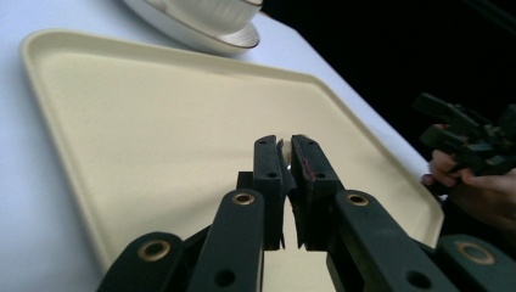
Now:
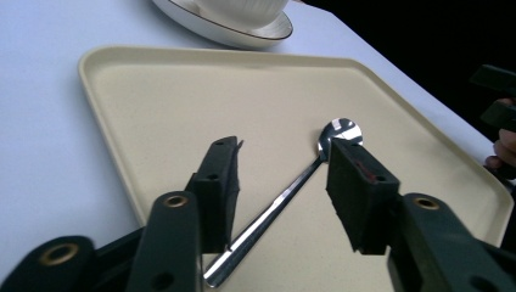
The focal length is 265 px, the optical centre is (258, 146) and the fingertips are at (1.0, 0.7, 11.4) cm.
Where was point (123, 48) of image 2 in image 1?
[77, 34]
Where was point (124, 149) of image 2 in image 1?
[73, 144]
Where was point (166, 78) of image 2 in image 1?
[125, 73]
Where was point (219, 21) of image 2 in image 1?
[187, 22]
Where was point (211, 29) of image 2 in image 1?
[177, 29]
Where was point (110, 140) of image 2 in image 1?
[56, 133]
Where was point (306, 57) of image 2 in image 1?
[270, 69]
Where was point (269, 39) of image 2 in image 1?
[236, 46]
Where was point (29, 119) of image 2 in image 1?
out of view
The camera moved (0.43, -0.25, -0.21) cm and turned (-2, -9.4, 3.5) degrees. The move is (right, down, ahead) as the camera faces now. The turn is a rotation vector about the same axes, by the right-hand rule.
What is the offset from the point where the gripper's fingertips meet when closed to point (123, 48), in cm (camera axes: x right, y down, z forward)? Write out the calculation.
Same point in image 1: (77, 34)
Lens distortion: small
Without the rotation = (77, 34) rotated by (2, 9.4, -3.5) degrees = (127, 43)
Disparity in y = 43 − 48 = -5 px, too small to triangulate
Depth by eye ≈ 19.2 cm
Right of the camera ≈ -9.9 cm
Down from the camera ≈ -7.2 cm
Offset = (right, down, depth) − fingertips = (-9.9, -7.2, 19.2) − (1.0, 0.7, 11.4) = (-10.9, -7.9, 7.8) cm
Would closing now pinch that exact spot? no
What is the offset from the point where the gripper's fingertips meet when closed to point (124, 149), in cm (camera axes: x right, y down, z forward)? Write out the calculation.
Same point in image 1: (73, 144)
Lens distortion: small
Without the rotation = (73, 144) rotated by (2, 9.4, -3.5) degrees = (131, 144)
Disparity in x = 131 − 124 = 7 px, too small to triangulate
Depth by eye ≈ 14.9 cm
Right of the camera = (x − centre x) × depth / focal length = (124 − 258) × 14.9 / 265 = -7.5 cm
Down from the camera = (y − centre y) × depth / focal length = (149 − 146) × 14.9 / 265 = 0.2 cm
Offset = (right, down, depth) − fingertips = (-7.5, 0.2, 14.9) − (1.0, 0.7, 11.4) = (-8.5, -0.5, 3.5) cm
Would closing now pinch that exact spot? no
